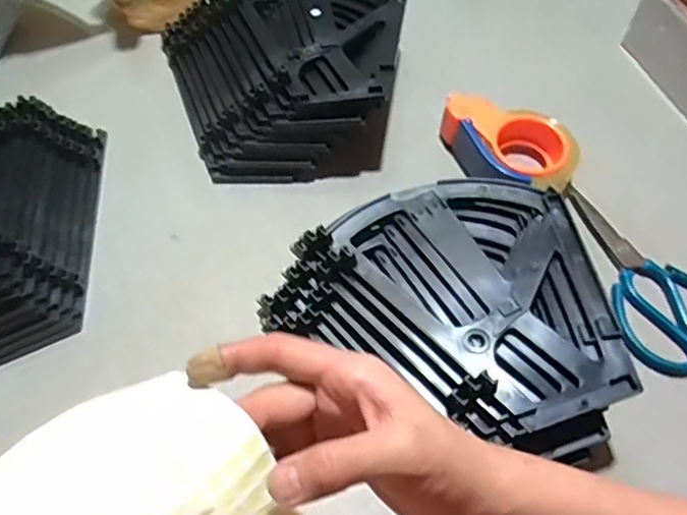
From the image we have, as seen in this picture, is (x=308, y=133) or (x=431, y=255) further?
(x=308, y=133)

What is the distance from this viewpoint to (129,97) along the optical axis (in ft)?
2.479

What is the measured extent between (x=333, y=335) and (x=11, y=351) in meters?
0.303

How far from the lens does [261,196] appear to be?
2.224ft

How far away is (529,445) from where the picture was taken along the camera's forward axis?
458 millimetres

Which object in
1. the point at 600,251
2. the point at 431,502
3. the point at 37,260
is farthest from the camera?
the point at 600,251

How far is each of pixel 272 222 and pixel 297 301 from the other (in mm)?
123

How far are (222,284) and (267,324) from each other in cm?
7.7

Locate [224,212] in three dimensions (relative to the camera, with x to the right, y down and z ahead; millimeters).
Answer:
(-130, -50, 667)

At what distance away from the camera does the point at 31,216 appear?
23.79 inches

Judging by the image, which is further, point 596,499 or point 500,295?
point 500,295

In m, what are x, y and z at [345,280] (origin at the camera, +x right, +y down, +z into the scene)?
(0.002, 0.020, 0.546)

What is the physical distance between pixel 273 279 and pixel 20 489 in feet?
1.187

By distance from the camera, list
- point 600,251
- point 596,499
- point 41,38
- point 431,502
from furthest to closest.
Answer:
1. point 41,38
2. point 600,251
3. point 596,499
4. point 431,502

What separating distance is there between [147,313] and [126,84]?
33.5 cm

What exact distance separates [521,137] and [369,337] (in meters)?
0.299

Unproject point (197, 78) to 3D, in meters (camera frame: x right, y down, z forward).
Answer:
(-0.177, -0.217, 0.740)

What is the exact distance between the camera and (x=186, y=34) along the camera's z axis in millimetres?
768

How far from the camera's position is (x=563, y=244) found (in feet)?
1.768

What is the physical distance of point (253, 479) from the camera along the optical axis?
30.4 centimetres

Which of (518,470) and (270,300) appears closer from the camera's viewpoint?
(518,470)

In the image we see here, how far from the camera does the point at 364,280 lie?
0.544m

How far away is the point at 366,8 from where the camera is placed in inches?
29.76
